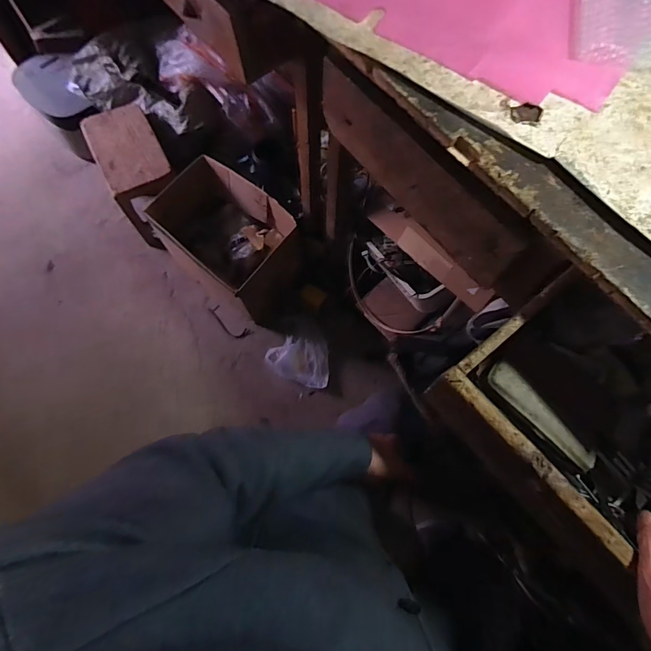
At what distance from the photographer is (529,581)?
0.90 m

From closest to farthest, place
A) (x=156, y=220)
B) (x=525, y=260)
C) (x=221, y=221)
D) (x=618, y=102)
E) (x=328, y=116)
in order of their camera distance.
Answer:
(x=618, y=102)
(x=525, y=260)
(x=328, y=116)
(x=156, y=220)
(x=221, y=221)

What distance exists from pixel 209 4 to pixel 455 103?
1.561 ft

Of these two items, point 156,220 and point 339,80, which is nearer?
point 339,80

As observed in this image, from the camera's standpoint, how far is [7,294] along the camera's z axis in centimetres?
126.3

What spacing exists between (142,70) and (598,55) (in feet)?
4.08

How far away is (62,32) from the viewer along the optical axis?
1.66 metres

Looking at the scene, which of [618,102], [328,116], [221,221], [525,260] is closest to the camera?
[618,102]

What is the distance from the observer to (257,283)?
118.1 centimetres

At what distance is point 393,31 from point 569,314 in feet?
1.41

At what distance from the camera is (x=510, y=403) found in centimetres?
49.0

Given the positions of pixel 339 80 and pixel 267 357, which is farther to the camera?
pixel 267 357

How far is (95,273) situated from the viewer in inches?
50.01

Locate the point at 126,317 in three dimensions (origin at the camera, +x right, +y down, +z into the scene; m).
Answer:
(-0.595, -0.024, 1.240)

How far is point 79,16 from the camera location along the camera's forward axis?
5.472 ft

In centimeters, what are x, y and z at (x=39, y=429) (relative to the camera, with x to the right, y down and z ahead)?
(-73.7, 26.6, 107.8)

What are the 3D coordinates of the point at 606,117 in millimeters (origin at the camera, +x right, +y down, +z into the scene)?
(314, -233, 455)

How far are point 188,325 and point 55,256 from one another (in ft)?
1.60

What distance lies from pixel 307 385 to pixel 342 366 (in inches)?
4.62

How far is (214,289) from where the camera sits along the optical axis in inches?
50.08

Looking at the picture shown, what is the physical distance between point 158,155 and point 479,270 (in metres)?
0.95

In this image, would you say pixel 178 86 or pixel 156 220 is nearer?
pixel 156 220

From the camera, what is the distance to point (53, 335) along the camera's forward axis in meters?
1.19
